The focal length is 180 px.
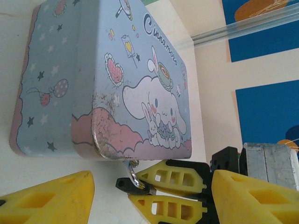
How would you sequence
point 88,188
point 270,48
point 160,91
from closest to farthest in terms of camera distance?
point 88,188 < point 160,91 < point 270,48

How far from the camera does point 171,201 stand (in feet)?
0.483

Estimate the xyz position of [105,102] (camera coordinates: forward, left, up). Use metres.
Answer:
(0.096, 0.023, 0.005)

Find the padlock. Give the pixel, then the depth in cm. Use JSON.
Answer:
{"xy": [132, 173], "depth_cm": 14.4}

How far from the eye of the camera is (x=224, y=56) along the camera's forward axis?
0.734 m

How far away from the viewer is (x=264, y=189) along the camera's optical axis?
7.0 cm

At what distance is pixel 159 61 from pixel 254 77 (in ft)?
2.103

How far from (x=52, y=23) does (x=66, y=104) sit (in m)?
0.064

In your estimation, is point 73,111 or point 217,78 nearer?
point 73,111

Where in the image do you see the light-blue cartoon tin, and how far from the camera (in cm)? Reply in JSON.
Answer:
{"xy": [140, 79], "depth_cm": 13.2}

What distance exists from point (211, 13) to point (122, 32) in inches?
25.14

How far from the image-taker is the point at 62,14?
11.7 centimetres

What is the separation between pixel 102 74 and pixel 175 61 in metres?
0.136

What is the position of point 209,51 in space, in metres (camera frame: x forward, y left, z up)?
(0.760, -0.248, 0.252)

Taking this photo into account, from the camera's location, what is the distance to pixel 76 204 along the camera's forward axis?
0.075 metres

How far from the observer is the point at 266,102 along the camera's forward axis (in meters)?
0.652

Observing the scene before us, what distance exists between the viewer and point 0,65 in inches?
4.72

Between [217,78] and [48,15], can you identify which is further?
[217,78]

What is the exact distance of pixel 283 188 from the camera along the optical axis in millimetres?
70
